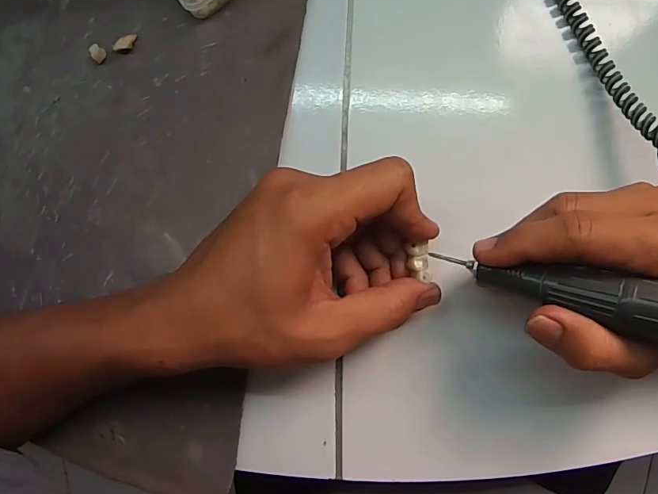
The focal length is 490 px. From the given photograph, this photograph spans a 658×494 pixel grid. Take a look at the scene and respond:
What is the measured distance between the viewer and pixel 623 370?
0.612ft

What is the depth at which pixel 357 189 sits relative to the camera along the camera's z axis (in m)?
0.207

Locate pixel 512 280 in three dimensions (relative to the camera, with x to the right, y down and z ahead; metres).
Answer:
(0.084, 0.017, 0.213)

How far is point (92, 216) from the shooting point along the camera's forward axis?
0.286m

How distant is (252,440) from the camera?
28.6 cm

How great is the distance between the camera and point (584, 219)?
0.601 feet

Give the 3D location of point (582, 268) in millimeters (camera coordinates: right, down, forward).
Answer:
(110, 12, 194)

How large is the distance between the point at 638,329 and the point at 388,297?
116mm

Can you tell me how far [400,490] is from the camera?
1.349ft

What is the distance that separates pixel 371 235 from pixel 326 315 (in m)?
0.056

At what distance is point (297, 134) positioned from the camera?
27.3 centimetres

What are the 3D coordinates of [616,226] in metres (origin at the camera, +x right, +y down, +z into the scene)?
(0.118, -0.005, 0.177)

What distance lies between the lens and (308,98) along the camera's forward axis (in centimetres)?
27.2

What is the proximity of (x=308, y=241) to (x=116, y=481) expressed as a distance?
24.4 centimetres

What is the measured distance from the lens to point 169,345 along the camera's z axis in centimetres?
21.6
